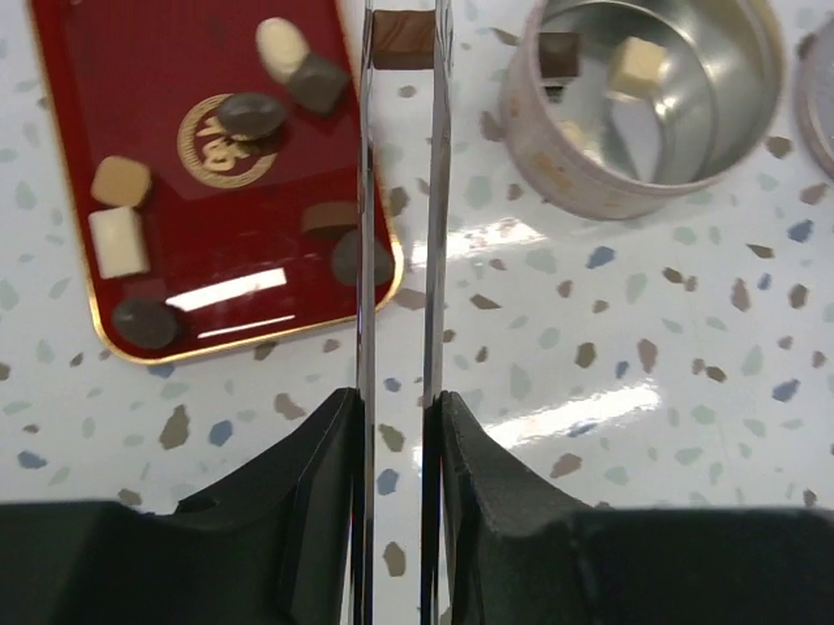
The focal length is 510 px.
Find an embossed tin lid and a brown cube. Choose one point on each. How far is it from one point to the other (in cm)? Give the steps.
Embossed tin lid: pixel (815, 85), depth ≈ 32.3 cm
Brown cube: pixel (123, 179), depth ≈ 27.8 cm
Offset across the image ≈ 42.4 cm
Depth offset = 32.3 - 27.8 = 4.5 cm
Total distance = √(offset across the image² + depth offset²) = √(42.4² + 4.5²) = 42.6 cm
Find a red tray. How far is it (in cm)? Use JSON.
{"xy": [140, 72], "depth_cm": 29.2}
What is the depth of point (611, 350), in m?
0.309
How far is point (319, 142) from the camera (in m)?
0.298
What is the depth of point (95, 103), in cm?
28.9
